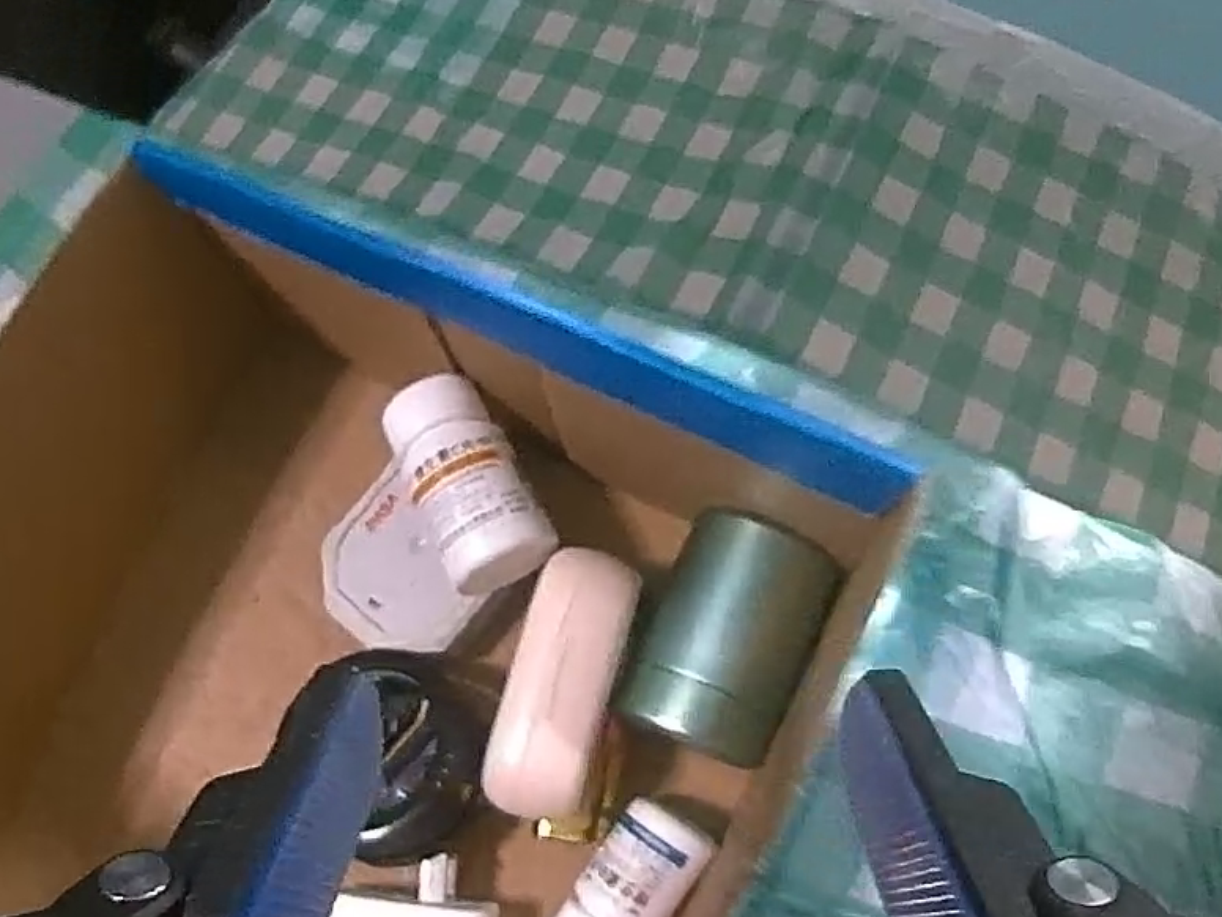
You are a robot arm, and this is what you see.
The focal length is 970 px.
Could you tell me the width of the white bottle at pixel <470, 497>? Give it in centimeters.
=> Around 3.0 cm across.
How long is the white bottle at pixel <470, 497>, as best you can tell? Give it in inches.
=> 2.5 in end to end.
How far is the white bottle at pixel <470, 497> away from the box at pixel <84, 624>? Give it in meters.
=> It's about 0.155 m.
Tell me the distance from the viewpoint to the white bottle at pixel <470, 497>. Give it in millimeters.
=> It's 255 mm away.
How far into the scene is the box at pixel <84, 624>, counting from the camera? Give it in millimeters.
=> Its depth is about 293 mm.
